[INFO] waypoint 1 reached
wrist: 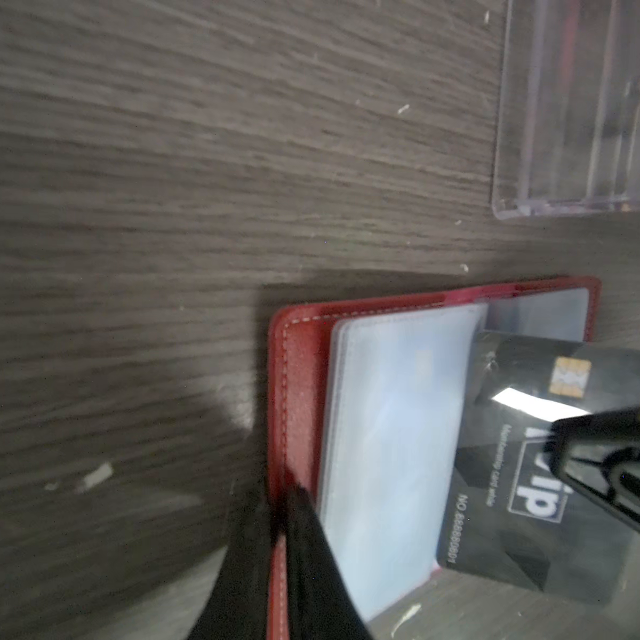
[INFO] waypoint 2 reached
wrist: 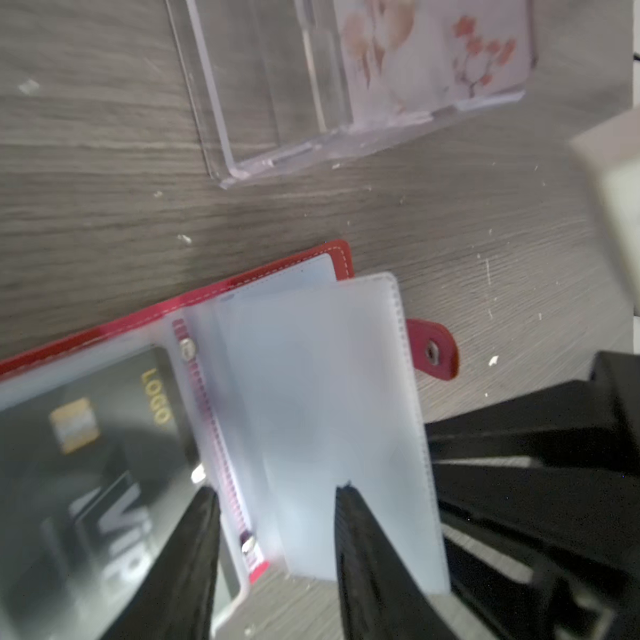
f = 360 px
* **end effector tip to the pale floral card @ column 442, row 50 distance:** 13.8 cm
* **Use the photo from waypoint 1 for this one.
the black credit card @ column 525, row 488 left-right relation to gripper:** right
